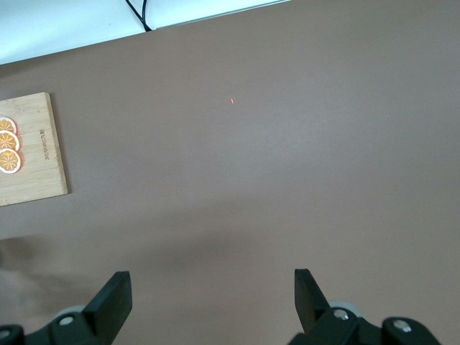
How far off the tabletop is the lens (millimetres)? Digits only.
625
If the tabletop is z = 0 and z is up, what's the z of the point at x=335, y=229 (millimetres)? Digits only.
0
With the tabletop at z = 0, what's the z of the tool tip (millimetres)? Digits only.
464
